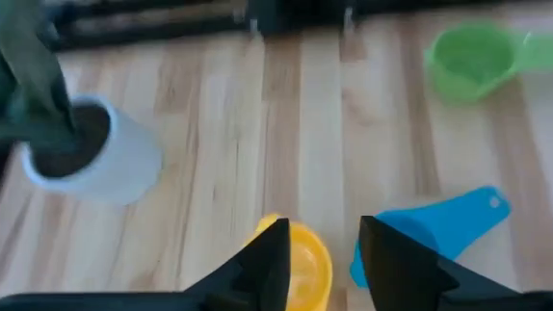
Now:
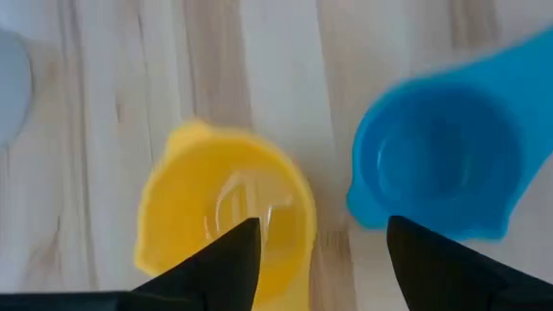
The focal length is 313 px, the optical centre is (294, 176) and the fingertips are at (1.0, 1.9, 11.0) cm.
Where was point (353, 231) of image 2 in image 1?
[350, 290]
